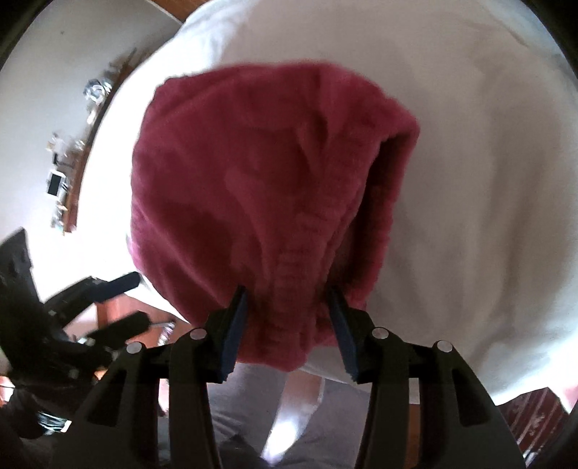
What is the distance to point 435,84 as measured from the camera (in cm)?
16.9

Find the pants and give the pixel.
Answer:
[271, 173]

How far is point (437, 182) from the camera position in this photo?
170 mm

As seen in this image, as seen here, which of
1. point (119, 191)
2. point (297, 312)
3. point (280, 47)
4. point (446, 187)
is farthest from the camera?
point (119, 191)

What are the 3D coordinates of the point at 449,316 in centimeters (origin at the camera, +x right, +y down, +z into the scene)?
(16.0, 7.8, 16.8)

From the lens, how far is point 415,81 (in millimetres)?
178

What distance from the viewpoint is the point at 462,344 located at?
156 millimetres

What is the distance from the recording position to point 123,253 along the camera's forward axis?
0.42 m

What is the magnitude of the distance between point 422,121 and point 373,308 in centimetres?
19.4

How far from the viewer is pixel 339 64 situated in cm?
21.7

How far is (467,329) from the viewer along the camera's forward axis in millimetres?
157

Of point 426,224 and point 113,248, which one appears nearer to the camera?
point 426,224

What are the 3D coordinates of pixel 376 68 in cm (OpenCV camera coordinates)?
(10.7, -20.3, 19.8)

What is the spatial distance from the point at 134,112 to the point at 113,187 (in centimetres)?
23.0

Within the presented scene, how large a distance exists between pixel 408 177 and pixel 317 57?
206 millimetres

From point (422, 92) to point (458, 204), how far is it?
13.2 cm

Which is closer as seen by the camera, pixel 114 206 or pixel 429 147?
pixel 429 147

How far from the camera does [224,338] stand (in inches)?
3.25
